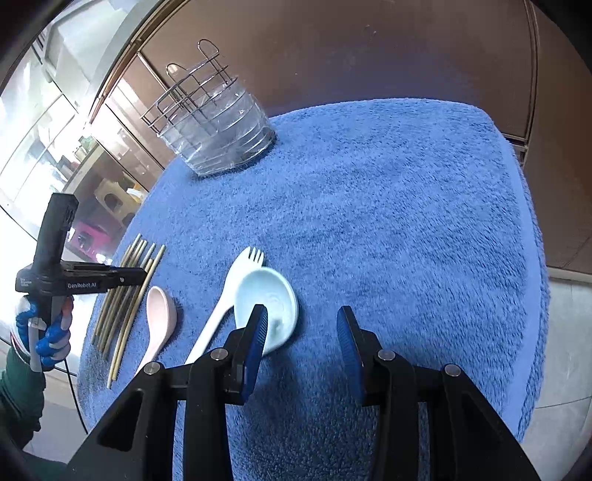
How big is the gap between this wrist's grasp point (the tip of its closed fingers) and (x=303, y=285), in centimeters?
2.6

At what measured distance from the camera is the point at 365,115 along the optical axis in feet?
0.726

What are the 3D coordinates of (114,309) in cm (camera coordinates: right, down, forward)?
(-27.1, 8.3, 24.1)

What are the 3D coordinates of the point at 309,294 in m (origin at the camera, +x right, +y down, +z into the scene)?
(0.005, 0.027, 0.146)

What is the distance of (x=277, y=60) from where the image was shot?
22.2 centimetres

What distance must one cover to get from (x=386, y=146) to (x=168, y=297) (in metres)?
0.237

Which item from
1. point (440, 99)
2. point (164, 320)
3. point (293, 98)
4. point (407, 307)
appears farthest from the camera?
point (293, 98)

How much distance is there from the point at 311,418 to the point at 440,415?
0.083 metres

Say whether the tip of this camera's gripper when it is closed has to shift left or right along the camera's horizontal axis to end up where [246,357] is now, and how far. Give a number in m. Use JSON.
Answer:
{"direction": "left", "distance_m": 0.020}

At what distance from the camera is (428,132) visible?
17.4 cm

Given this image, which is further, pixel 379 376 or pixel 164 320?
pixel 164 320

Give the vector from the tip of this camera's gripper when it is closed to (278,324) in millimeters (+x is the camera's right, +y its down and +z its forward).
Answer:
(-15, 8, 6)

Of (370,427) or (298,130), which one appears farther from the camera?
(298,130)

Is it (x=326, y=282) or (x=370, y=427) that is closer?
(x=370, y=427)

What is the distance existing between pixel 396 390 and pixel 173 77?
0.481 meters

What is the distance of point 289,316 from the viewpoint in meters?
0.131

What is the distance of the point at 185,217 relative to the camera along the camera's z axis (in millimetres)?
264

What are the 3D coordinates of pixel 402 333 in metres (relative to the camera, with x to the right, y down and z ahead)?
(0.055, 0.045, 0.111)

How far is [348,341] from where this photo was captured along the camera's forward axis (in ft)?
0.285

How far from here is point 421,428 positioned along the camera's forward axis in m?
0.078

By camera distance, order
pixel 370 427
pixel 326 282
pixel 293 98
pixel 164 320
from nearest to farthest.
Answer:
pixel 370 427, pixel 326 282, pixel 164 320, pixel 293 98

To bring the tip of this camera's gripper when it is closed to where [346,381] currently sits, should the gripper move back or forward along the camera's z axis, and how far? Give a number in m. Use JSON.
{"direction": "back", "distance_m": 0.020}

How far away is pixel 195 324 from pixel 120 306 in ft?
0.557

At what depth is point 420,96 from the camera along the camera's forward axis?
0.208m

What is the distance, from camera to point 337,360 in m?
0.118

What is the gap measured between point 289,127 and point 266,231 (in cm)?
16.8

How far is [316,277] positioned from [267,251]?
0.049m
